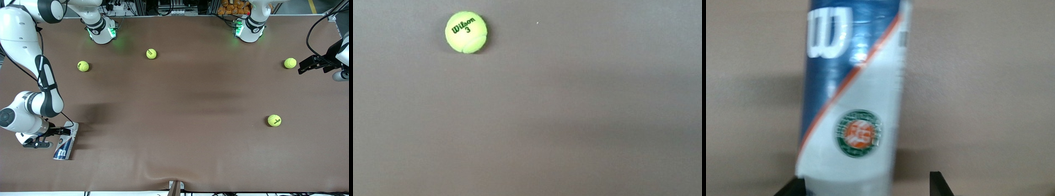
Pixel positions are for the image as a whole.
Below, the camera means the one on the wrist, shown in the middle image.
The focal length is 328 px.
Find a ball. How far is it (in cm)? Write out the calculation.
Position in the image: (466, 32)
Opposite edges: (445, 32), (488, 32)
Span in pixels = 488 − 445 = 43 px
Actual span ≈ 7.0 cm
Depth = focal length × actual span ÷ span in pixels = 328 × 7.0 ÷ 43 = 53.4 cm
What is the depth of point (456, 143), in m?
0.623
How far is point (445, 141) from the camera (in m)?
0.623
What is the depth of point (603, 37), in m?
0.578
